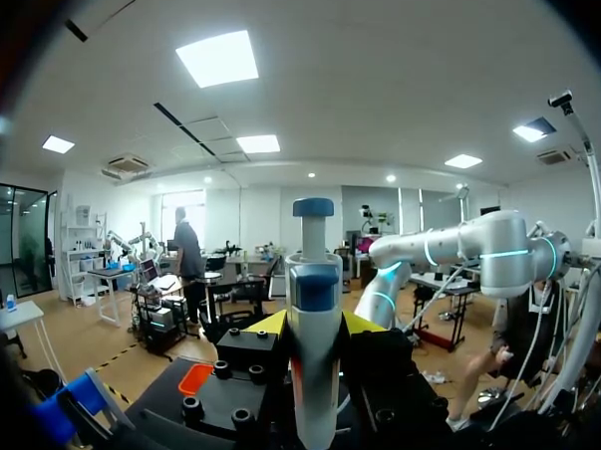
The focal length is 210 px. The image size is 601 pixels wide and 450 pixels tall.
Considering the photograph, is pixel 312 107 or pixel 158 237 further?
pixel 158 237

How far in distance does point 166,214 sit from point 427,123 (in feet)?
20.735

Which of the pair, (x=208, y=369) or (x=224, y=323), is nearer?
(x=208, y=369)

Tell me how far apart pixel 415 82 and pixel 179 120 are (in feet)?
8.549

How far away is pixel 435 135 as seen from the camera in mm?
2412

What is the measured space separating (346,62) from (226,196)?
447.6 centimetres

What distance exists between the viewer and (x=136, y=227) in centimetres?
440.3

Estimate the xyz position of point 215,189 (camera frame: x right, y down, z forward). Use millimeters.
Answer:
(-2218, -935, 5179)

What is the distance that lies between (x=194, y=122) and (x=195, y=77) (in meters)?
0.947

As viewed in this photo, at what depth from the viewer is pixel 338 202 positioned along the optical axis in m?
5.260

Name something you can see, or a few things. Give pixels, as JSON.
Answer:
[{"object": "pipette", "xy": [313, 315]}]

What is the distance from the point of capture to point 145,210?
15.785 ft

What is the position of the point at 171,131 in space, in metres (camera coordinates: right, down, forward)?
(-1.741, -1.265, 2.265)

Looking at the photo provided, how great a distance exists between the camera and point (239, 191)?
16.937ft

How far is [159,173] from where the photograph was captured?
369.6 cm

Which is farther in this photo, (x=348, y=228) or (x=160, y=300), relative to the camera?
(x=348, y=228)

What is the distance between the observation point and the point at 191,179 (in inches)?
167.75

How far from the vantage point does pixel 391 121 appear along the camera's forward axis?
2.277m
